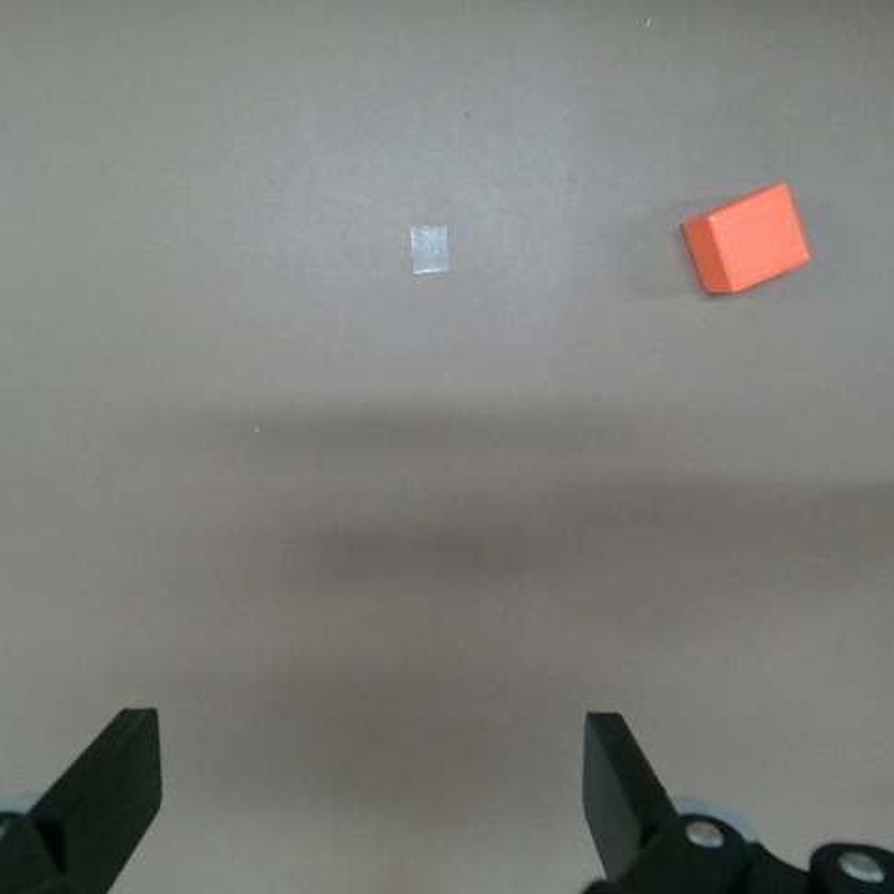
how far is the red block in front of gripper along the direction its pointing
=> 29.3 cm.
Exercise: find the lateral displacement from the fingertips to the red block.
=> Right: 21.4 cm.
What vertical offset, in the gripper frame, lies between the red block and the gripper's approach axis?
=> Up: 16.9 cm.
